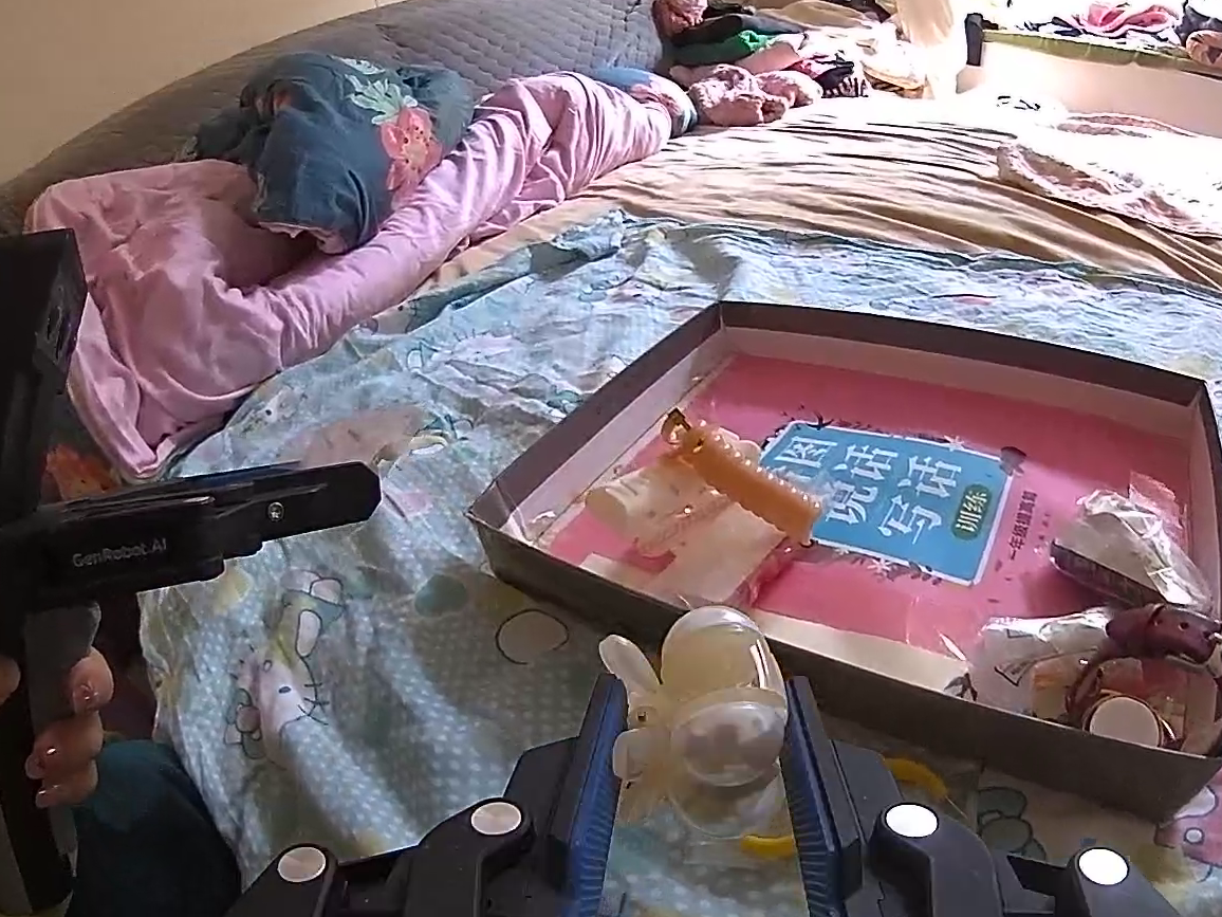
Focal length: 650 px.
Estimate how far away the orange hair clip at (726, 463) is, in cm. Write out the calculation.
Physical span ~ 7.5 cm
Opposite edges: (665, 419), (813, 527)
Span in the image = sqrt((813 - 665)**2 + (527 - 419)**2) = 183 px
Depth = focal length * physical span / span in the image = 650 * 7.5 / 183 = 26.6 cm
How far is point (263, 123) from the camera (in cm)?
60.9
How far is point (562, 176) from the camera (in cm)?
98.0
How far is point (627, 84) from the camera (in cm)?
117.1
